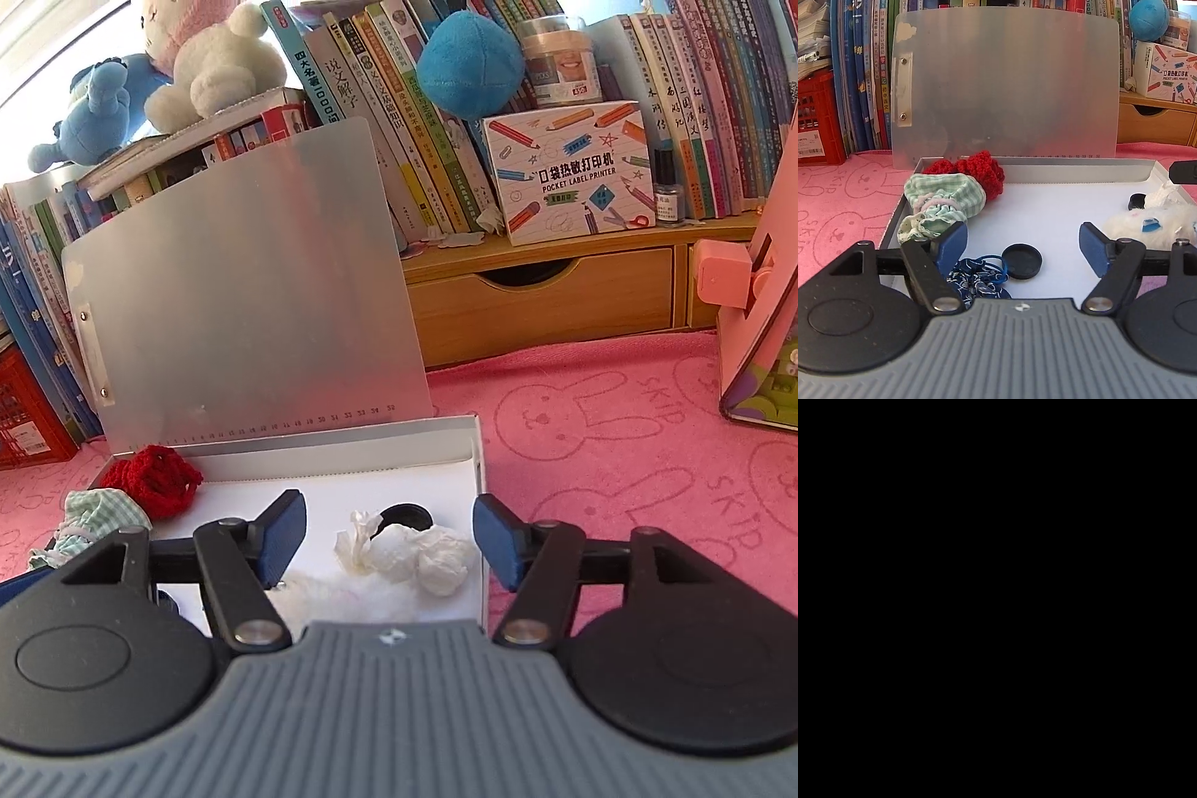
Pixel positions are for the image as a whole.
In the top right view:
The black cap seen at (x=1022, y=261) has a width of 3 centimetres.
